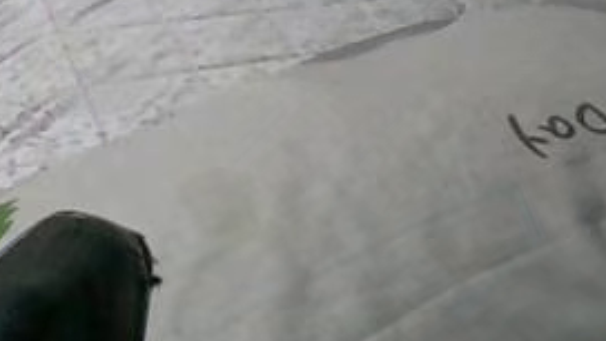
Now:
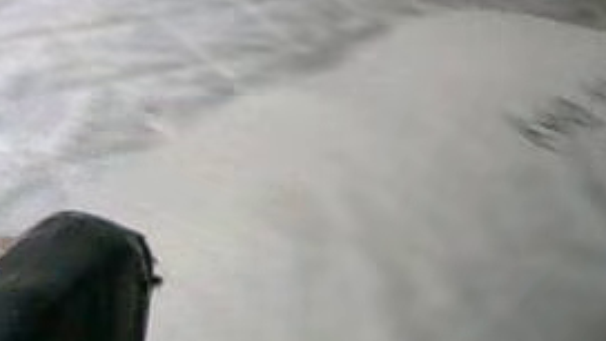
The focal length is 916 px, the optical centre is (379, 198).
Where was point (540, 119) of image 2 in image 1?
[548, 123]
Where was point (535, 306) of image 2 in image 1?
[462, 329]
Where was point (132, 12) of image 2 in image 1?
[241, 5]
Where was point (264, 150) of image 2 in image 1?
[225, 135]
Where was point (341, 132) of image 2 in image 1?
[311, 122]
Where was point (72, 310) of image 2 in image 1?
on the gripper
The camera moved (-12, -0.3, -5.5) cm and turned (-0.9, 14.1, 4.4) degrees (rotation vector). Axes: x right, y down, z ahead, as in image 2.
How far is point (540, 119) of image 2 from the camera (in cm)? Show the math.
Same point in image 1: (548, 123)
Lens distortion: small
With the camera's turn undone = (548, 123) rotated by (0.9, -14.1, -4.4) degrees = (314, 106)
Parallax in x = 314 − 540 = -226 px
Pixels from centre = 314 − 379 = -65 px
Depth = (focal length × move right − pixels from centre × move ahead) ÷ parallax = (916 × (-12) − (-65) × (-5.5)) ÷ (-226) = (-10992 − 357.5) ÷ (-226) = -11349.5 ÷ (-226) = 50.2 cm
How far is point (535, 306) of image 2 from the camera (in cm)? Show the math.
Same point in image 1: (462, 329)
Lens distortion: small
With the camera's turn undone = (462, 329) rotated by (0.9, -14.1, -4.4) degrees = (245, 317)
Parallax in x = 245 − 535 = -290 px
Pixels from centre = 245 − 379 = -134 px
Depth = (focal length × move right − pixels from centre × move ahead) ÷ parallax = (916 × (-12) − (-134) × (-5.5)) ÷ (-290) = (-10992 − 737) ÷ (-290) = -11729 ÷ (-290) = 40.4 cm
